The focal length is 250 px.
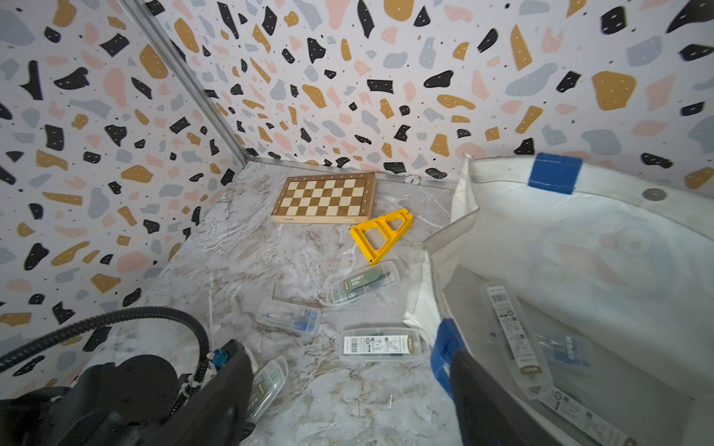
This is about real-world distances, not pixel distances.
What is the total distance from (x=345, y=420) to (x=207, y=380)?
197 millimetres

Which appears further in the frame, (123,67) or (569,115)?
(123,67)

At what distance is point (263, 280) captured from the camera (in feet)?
1.750

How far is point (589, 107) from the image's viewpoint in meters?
0.370

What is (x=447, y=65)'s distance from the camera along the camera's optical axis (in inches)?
16.02

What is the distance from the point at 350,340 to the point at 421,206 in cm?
29.2

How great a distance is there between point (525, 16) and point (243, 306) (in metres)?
0.637

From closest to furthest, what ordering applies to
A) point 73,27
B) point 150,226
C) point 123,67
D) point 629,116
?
point 629,116 → point 73,27 → point 123,67 → point 150,226

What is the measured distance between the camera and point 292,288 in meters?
0.506

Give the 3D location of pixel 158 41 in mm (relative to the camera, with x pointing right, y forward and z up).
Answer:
(-452, 583, 391)

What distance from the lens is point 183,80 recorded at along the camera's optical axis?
0.649 meters

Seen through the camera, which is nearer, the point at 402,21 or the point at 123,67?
the point at 402,21

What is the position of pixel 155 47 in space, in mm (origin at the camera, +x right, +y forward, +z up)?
(-465, 591, 384)

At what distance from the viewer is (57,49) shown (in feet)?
1.548

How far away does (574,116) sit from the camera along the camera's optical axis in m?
0.387

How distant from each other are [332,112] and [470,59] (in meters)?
0.296

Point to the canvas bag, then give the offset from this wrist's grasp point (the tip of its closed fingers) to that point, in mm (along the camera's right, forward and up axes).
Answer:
(579, 231), offset (252, 181, 40)

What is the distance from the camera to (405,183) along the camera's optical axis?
1.988ft

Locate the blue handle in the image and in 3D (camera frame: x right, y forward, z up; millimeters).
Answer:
[440, 355], at (70, 198, -99)
